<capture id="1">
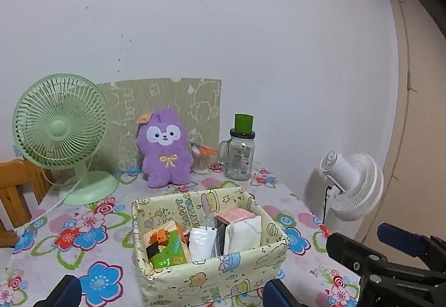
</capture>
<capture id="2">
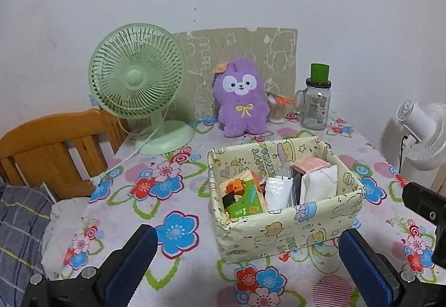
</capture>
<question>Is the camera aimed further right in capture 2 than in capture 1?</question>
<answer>no</answer>
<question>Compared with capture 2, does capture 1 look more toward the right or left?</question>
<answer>right</answer>
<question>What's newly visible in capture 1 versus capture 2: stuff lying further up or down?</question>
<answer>up</answer>
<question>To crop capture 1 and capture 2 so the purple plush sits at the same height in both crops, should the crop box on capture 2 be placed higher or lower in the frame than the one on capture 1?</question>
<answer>higher</answer>
